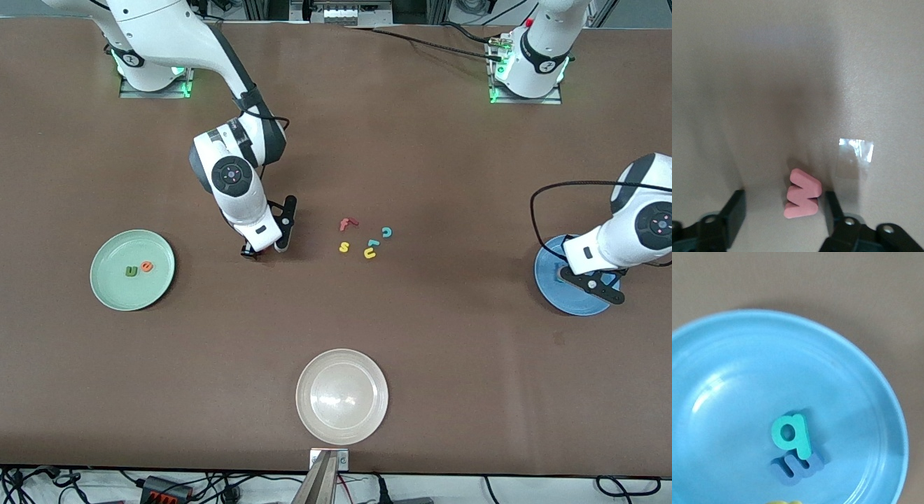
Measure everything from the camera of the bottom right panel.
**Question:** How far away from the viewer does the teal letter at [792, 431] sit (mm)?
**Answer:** 200

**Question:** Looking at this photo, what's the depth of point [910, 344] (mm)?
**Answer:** 204

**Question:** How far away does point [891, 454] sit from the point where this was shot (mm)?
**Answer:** 205

